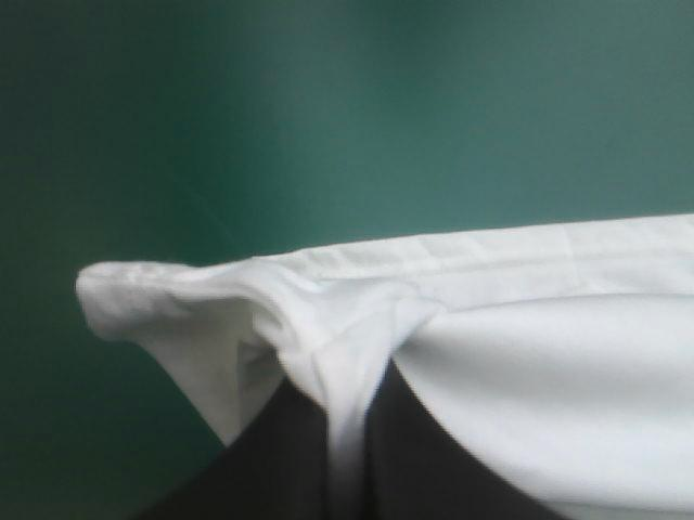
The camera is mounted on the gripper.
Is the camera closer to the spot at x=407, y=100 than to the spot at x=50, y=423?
No
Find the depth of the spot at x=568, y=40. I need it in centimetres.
33.5cm
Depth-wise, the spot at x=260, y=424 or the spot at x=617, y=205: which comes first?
The spot at x=260, y=424
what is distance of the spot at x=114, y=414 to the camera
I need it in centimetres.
24.5cm
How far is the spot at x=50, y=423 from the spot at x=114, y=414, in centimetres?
2.9cm
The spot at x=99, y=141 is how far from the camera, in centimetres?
30.7cm
